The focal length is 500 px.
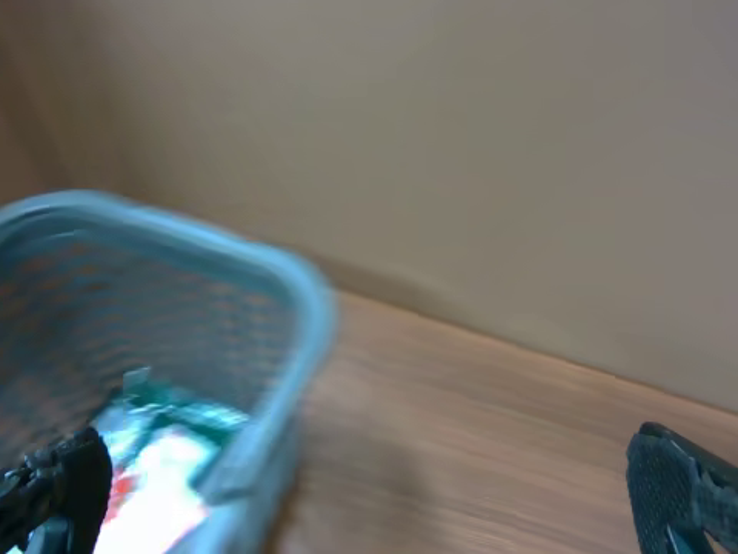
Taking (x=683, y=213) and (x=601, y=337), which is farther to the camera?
(x=601, y=337)

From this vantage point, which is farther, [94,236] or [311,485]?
[311,485]

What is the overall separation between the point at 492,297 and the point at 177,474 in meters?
0.418

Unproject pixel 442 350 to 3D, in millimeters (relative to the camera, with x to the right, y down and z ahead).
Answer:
(99, 99, 676)

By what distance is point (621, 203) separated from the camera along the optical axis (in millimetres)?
487

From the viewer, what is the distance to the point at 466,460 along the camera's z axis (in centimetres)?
57.3

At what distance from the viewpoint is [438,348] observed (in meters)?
0.678

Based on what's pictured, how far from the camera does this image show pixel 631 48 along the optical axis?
39.1 centimetres

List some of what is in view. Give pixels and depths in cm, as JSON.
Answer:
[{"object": "basket", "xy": [291, 299], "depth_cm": 38.1}]

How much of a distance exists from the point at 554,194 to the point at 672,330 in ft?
0.748

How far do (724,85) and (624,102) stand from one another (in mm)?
70

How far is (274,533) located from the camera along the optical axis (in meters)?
0.514

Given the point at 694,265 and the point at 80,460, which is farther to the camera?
the point at 694,265

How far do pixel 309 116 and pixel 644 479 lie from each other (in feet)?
1.712

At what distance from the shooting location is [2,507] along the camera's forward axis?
6.7 cm

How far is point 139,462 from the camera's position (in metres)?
0.508

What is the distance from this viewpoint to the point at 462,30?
0.427 meters

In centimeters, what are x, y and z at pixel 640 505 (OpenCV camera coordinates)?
(4.8, 4.0, 8.7)
